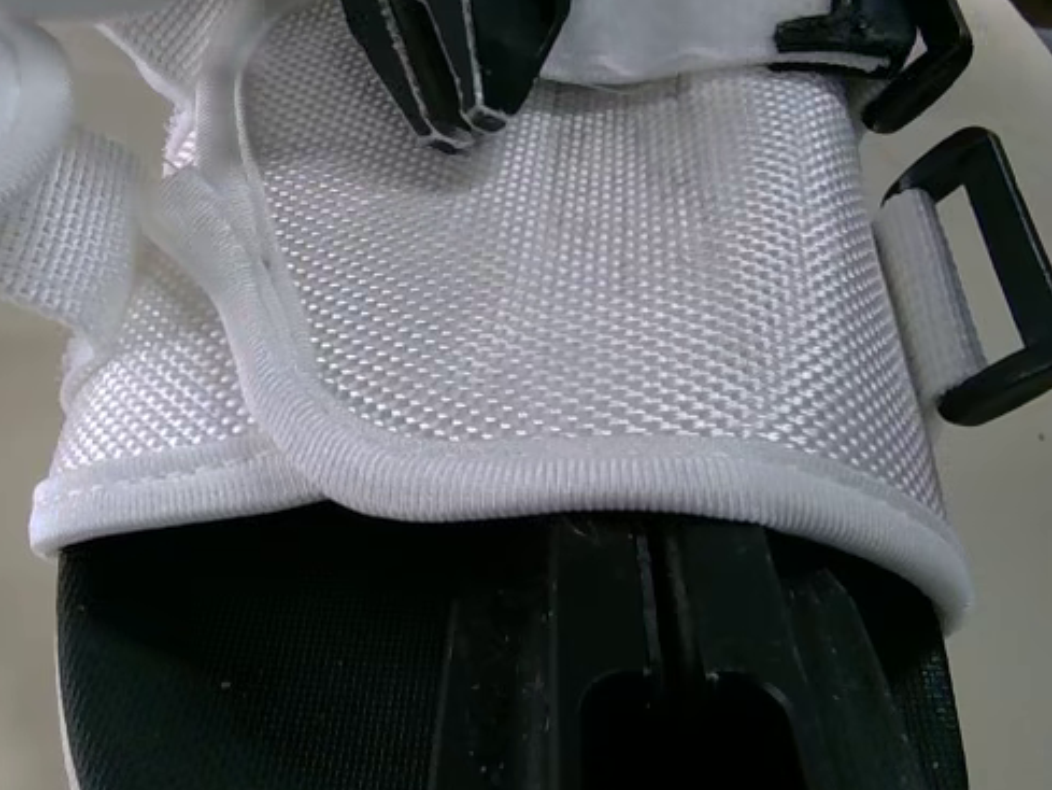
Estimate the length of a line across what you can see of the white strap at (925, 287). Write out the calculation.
Actual size ≈ 2.8 cm
Endpoints: (899, 194), (954, 387)
Apparent size = √((954 − 899)² + (387 − 194)²) = 201 px
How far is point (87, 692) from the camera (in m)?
0.091
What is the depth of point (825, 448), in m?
0.079
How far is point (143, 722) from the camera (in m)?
0.089
